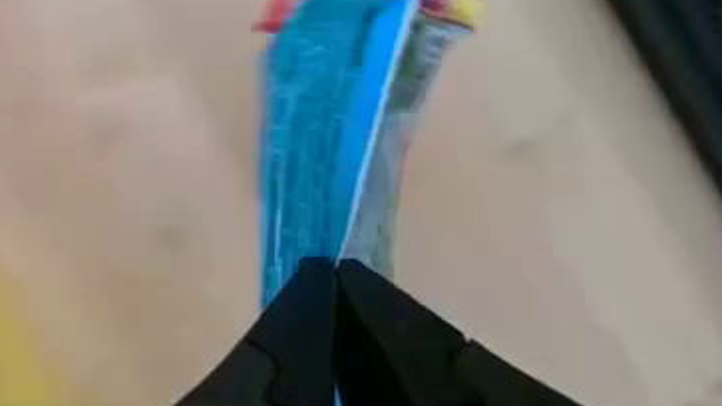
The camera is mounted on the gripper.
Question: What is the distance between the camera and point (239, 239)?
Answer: 11.1 in

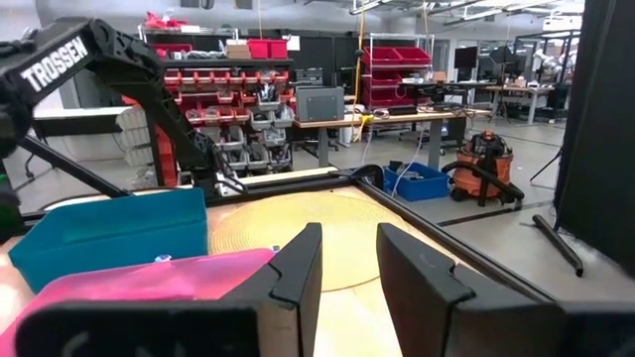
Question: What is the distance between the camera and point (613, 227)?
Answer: 70.2 in

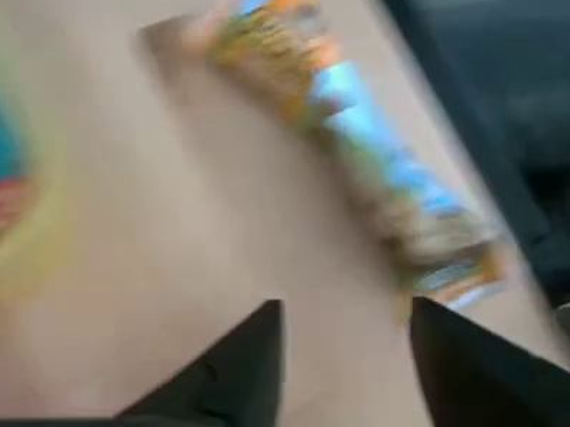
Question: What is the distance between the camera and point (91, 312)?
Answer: 5.2 in

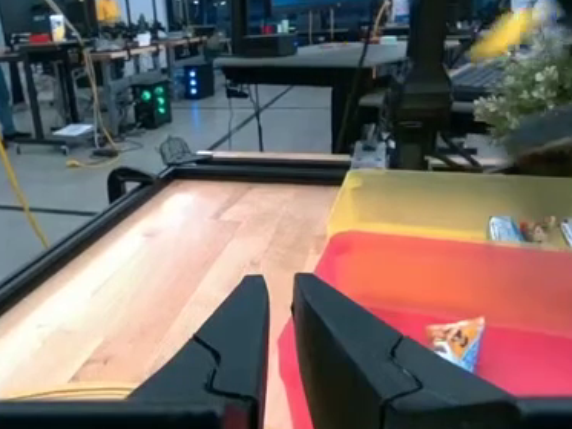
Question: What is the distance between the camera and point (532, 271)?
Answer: 16.4 in

